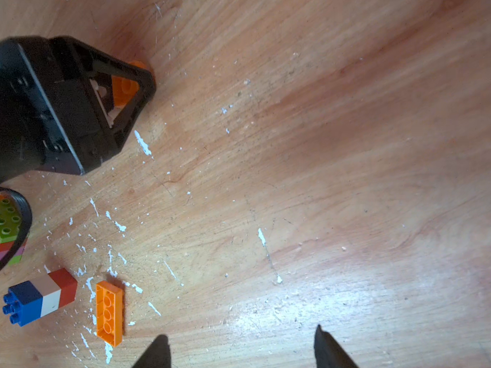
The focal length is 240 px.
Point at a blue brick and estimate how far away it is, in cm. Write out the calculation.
Position in the image: (23, 300)
Edge pixels: (13, 285), (31, 321)
Apparent size = sqrt((31 - 13)**2 + (321 - 285)**2) = 40 px
Actual size ~ 4.3 cm
Distance = focal length * actual size / apparent size = 240 * 4.3 / 40 = 25.8 cm
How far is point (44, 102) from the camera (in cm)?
13.8
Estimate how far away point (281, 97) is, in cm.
16.7
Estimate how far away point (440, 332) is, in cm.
14.6
